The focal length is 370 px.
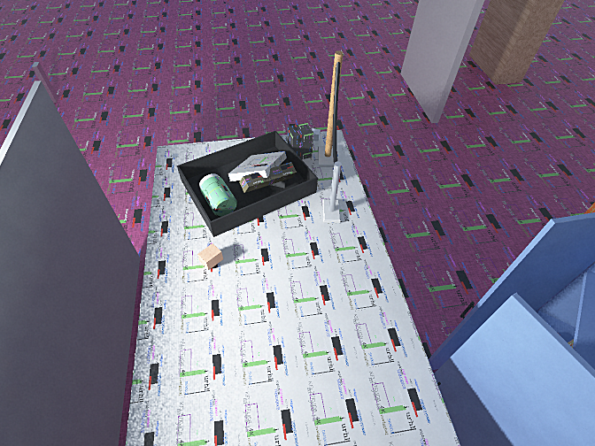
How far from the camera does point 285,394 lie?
0.92 meters

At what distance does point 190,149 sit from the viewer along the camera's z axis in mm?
1480

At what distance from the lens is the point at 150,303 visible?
1.06 meters

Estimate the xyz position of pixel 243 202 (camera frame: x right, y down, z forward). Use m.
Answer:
(-0.193, -0.074, 1.309)

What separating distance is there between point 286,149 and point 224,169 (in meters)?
0.25

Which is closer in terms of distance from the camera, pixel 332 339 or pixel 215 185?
pixel 332 339

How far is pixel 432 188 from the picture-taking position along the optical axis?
8.026 feet

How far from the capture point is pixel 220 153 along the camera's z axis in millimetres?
1373

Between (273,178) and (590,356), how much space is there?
98.9 cm

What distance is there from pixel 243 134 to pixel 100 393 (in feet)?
6.23

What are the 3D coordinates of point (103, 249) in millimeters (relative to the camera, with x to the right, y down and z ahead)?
(-826, 110, 1572)

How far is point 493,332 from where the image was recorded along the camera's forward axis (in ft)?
2.71

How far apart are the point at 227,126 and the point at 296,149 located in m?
1.56

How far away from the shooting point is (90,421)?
129.8cm

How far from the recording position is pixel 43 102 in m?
1.23

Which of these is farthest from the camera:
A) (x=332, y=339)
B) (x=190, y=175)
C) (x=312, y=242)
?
(x=190, y=175)

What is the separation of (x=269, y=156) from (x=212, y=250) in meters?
0.43

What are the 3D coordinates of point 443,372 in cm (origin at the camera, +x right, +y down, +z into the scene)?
(41.7, 42.8, 107.8)

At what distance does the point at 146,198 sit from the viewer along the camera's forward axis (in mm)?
2334

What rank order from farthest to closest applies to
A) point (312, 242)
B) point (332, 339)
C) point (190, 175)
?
point (190, 175) → point (312, 242) → point (332, 339)

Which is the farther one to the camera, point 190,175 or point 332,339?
point 190,175

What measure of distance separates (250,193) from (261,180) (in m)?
0.13
